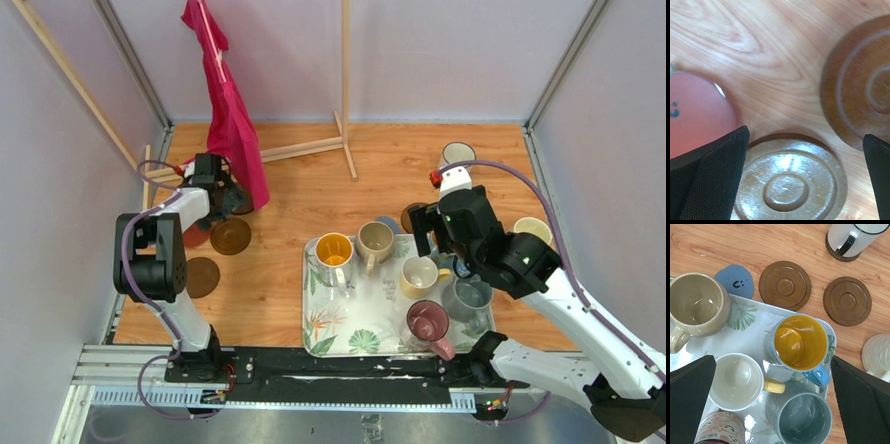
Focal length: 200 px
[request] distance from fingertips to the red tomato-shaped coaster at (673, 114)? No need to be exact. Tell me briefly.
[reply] The red tomato-shaped coaster at (673, 114) sits 4 inches from the gripper's fingertips.
